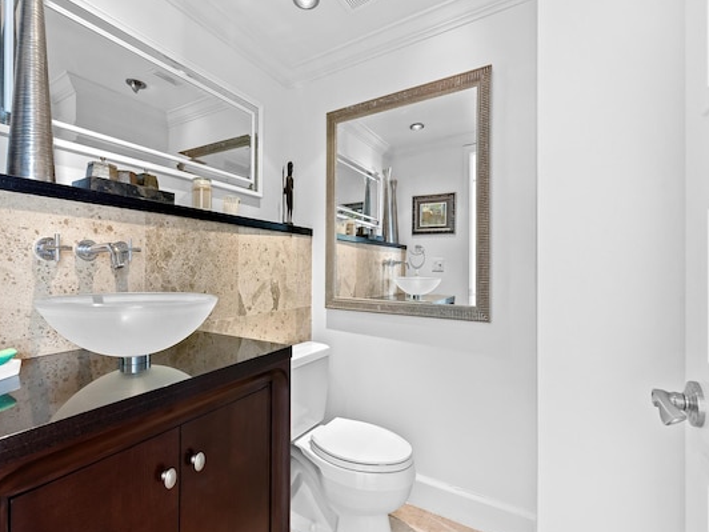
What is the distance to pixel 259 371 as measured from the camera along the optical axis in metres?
0.95

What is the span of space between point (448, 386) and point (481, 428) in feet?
0.72

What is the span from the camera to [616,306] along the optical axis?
2.81 ft

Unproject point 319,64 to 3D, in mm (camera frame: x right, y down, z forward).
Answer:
(-207, -1138, 2010)

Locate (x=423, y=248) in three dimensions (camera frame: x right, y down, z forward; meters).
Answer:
(0.34, -0.09, 1.83)

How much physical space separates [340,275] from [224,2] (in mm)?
1411

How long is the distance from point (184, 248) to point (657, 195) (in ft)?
4.76

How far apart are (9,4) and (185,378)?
1.20 meters

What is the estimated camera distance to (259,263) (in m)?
1.77

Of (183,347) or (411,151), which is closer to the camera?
(183,347)

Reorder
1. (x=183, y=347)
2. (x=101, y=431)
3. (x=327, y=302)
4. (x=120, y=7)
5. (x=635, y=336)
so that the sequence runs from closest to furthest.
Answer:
(x=101, y=431)
(x=635, y=336)
(x=183, y=347)
(x=120, y=7)
(x=327, y=302)

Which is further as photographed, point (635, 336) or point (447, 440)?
point (447, 440)

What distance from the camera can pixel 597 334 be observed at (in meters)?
0.87

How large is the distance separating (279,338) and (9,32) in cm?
151

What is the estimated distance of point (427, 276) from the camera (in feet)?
5.93

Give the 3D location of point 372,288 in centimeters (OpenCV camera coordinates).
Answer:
(9, 12, 193)

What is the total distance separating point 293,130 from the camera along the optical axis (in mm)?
2143

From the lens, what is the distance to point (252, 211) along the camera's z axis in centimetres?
188

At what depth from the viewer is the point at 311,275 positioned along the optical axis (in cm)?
211

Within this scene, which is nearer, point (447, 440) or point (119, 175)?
point (119, 175)

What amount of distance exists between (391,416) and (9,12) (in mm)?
2107

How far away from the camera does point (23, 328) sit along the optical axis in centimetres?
93

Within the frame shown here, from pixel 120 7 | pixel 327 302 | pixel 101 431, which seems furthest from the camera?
pixel 327 302
